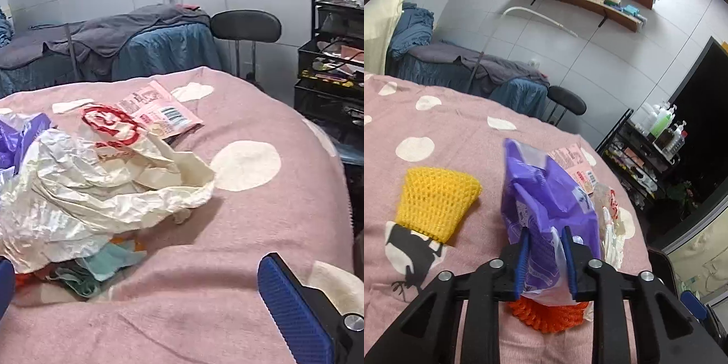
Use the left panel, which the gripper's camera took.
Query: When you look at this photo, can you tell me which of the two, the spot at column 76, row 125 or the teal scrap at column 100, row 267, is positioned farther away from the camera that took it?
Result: The spot at column 76, row 125 is further.
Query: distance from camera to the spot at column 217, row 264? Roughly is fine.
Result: Its depth is about 19 cm.
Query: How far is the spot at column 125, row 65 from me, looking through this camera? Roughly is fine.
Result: Roughly 95 cm from the viewpoint.
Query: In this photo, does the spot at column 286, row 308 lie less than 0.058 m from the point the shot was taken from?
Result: no
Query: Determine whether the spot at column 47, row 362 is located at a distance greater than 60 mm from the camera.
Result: yes
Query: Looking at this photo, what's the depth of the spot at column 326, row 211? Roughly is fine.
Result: I'd say 25 cm.
